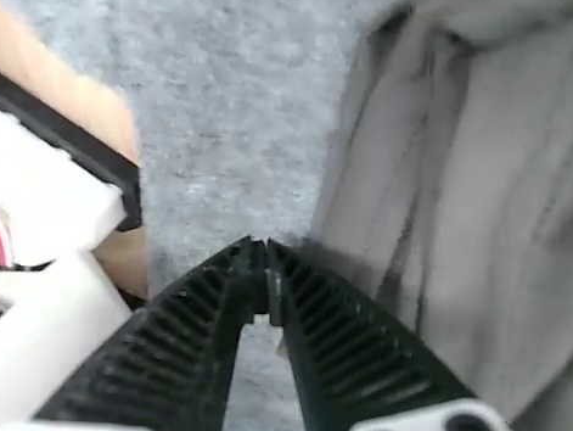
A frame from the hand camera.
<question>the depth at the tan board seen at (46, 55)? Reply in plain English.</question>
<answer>It's roughly 12.6 centimetres from the lens.</answer>
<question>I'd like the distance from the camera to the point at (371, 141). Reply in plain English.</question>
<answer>11.1 centimetres or so.</answer>
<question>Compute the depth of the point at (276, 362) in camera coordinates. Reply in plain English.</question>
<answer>Roughly 16.2 centimetres.</answer>
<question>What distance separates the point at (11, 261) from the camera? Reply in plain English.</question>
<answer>Somewhere near 14.8 centimetres.</answer>
